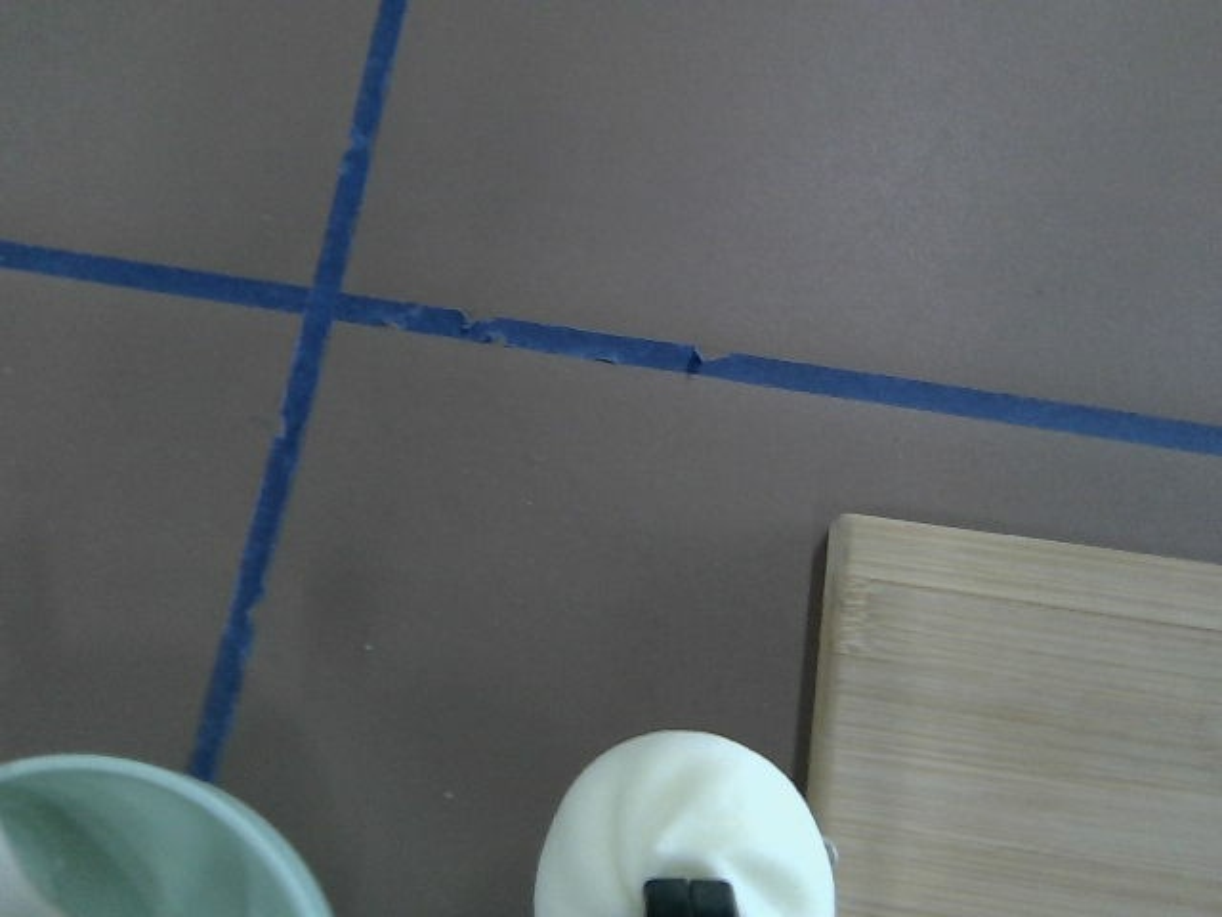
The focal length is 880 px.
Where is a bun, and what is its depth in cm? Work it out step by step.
Position in the image: (669, 820)
Endpoints: (552, 824), (816, 824)
Span in pixels = 816 - 552 = 264 px
Actual span ≈ 5.4 cm
Distance = focal length × actual span / span in pixels = 880 × 5.4 / 264 = 18.0 cm
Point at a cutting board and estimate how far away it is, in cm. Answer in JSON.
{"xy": [1032, 709], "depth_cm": 25.3}
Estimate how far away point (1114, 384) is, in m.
0.29
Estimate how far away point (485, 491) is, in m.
0.29
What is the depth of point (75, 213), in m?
0.31
